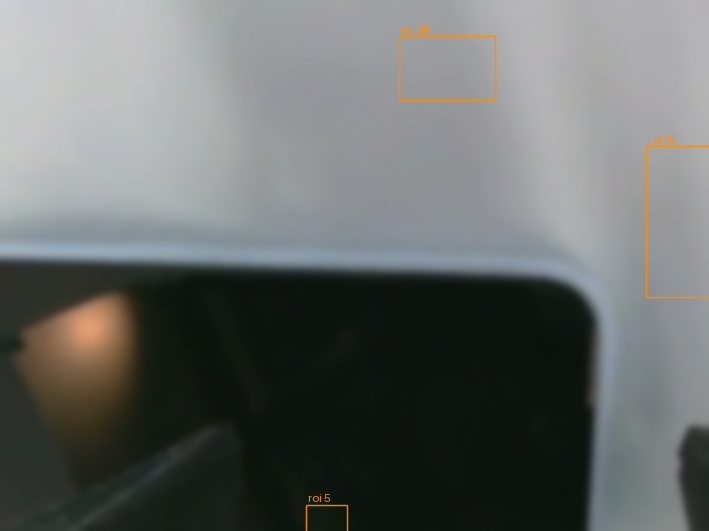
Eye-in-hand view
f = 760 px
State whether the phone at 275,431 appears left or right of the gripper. left
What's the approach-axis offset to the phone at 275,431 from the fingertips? roughly 1.1 cm
